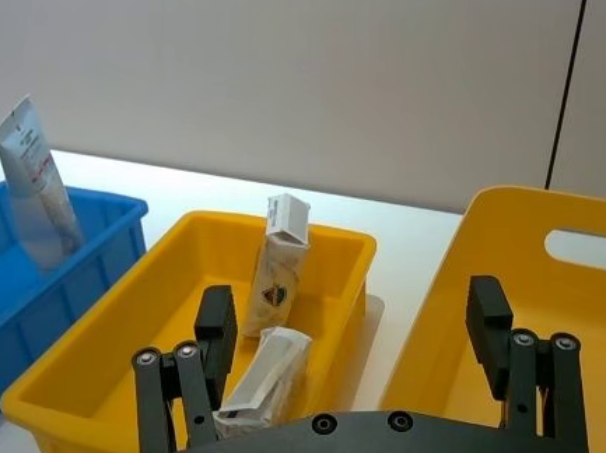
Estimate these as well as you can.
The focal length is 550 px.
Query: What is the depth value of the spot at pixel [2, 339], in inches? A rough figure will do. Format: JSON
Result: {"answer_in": 16}
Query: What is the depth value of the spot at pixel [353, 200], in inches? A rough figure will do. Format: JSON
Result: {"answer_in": 26}
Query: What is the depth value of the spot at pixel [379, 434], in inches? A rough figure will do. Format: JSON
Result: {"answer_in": 5}
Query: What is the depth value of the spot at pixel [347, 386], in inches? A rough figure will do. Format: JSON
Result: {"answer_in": 17}
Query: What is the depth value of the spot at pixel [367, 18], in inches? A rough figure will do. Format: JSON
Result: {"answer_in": 22}
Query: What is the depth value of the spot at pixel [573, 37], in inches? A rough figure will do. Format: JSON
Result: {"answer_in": 19}
